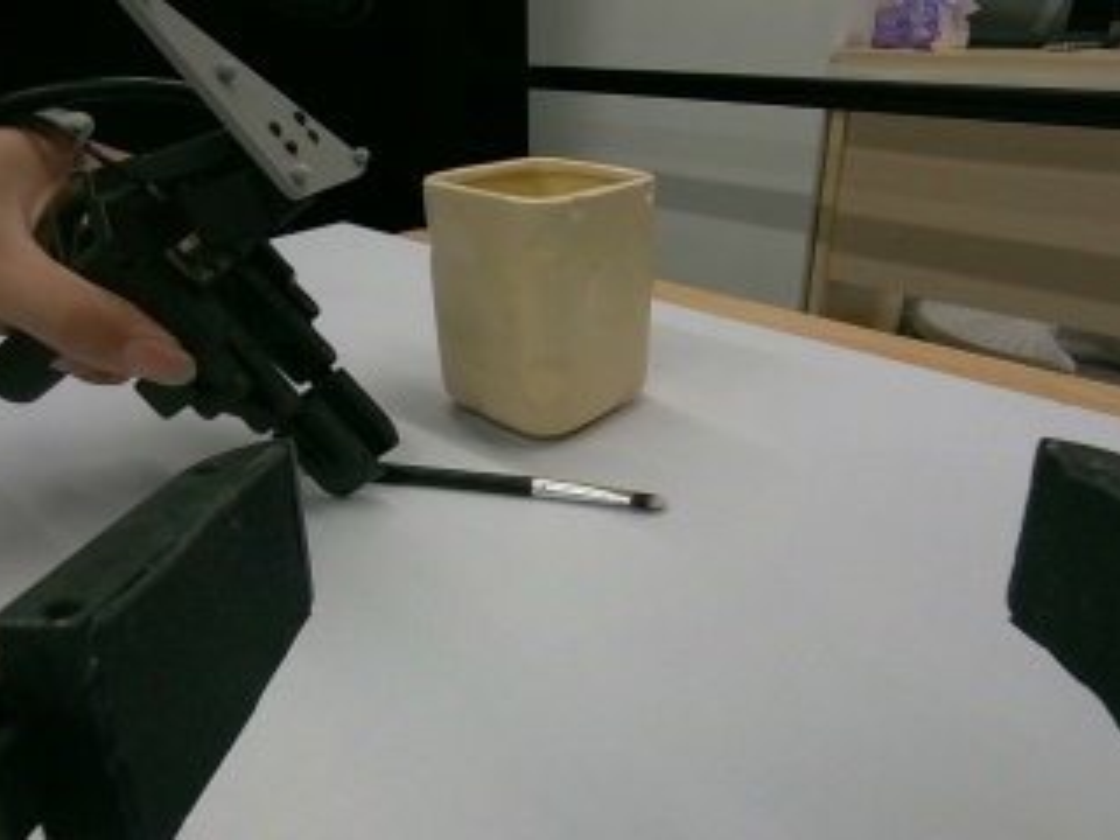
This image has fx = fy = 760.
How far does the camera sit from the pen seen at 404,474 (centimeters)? Approximately 31.4 centimeters
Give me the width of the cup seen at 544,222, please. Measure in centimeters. Approximately 9.6 centimeters
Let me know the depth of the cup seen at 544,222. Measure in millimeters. Approximately 292 millimeters
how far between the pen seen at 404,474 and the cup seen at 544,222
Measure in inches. Approximately 4.6 inches
